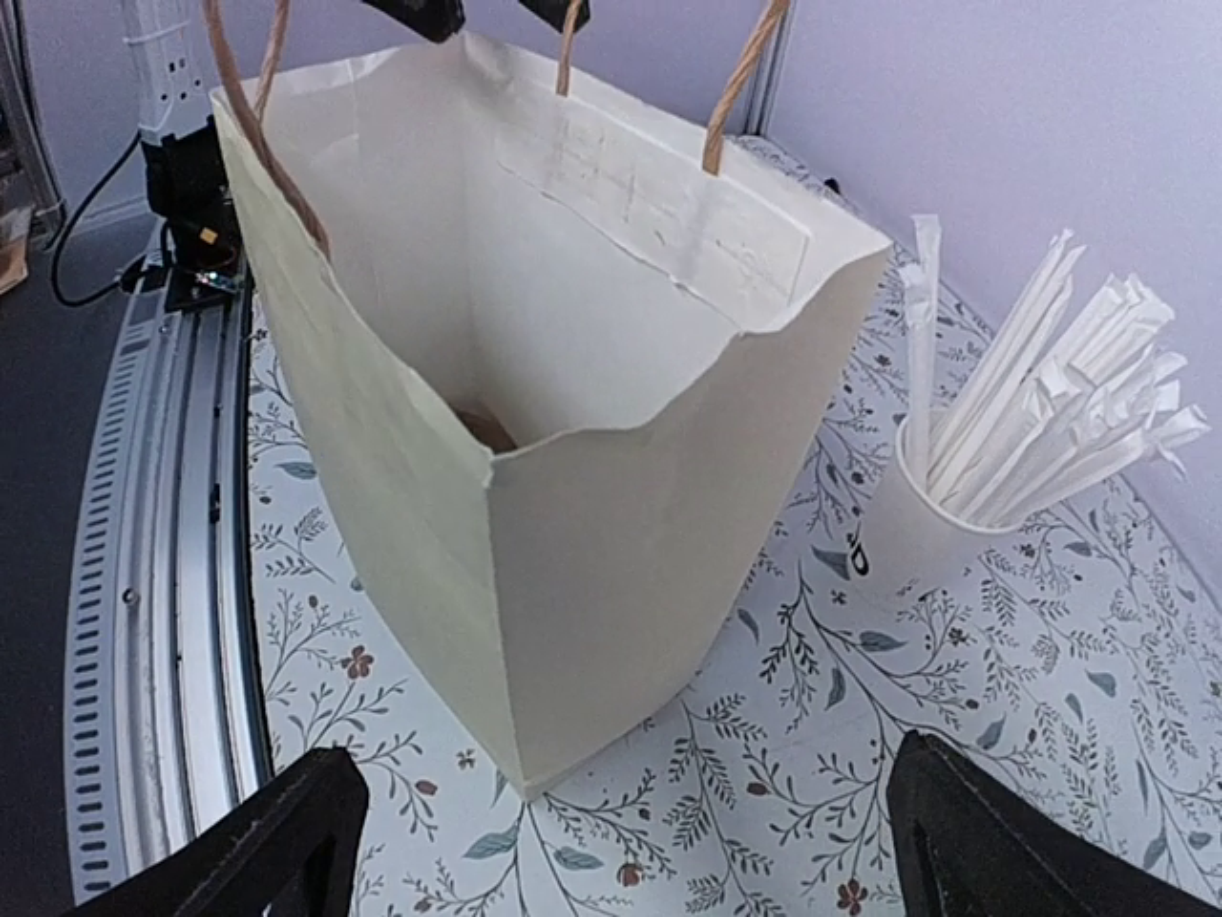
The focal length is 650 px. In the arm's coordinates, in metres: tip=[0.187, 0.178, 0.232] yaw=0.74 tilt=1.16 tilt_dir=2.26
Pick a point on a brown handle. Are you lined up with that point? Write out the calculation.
Brown handle: pixel (718, 134)
Spot straight below the gripper: (573, 877)
Offset right in the picture ≈ 0.026 m
Offset up in the picture ≈ 0.152 m
Picture right, in the arm's axes = (cos(yaw), sin(yaw)) = (cos(0.74), sin(0.74)) = (0.738, 0.674)
Picture up, in the arm's axes = (-sin(yaw), cos(yaw)) = (-0.674, 0.738)
Move = offset right × picture right + offset up × picture up = 0.026 × (0.738, 0.674) + 0.152 × (-0.674, 0.738) = (-0.083, 0.130) m
New position = tip + move = (0.187, 0.178) + (-0.083, 0.130) = (0.104, 0.308) m
Length of the move = √((-0.083)² + 0.130²) = 0.154 m
Lined up (within 0.02 m)? 0.154 ≥ 0.02, so no
